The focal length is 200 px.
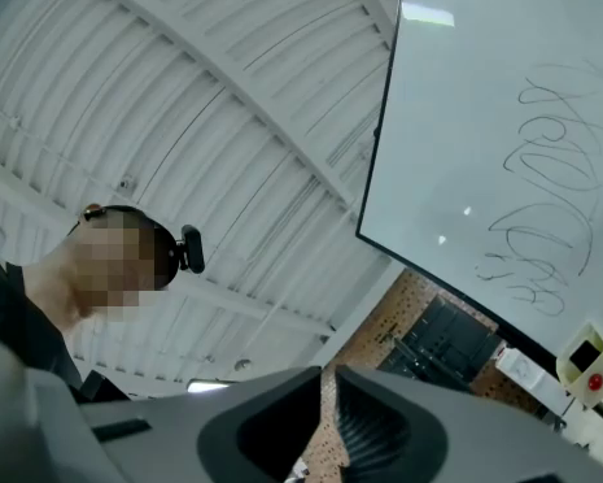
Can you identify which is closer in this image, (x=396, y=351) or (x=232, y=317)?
(x=396, y=351)

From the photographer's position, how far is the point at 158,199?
1398mm

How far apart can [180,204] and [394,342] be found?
7.124 ft

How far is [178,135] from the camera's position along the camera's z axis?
1292 millimetres

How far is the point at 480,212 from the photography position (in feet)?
1.157

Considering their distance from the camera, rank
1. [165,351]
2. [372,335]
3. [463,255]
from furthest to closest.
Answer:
[372,335]
[165,351]
[463,255]

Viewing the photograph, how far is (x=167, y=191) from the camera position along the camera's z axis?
1.413 meters

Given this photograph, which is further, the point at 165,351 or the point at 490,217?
the point at 165,351

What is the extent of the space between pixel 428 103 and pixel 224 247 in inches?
69.87

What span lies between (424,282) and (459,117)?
7.948 feet

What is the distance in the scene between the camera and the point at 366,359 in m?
2.289

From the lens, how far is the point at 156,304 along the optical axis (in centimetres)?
162.5

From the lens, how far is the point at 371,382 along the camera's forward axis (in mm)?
73

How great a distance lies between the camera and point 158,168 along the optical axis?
131.7 centimetres

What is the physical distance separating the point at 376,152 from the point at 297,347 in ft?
9.874

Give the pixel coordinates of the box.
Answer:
[590,360]

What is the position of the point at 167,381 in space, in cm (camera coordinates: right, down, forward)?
(-180.8, 173.6, 195.4)

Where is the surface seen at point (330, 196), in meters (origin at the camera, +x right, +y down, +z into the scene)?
(0.302, -0.488, 2.095)
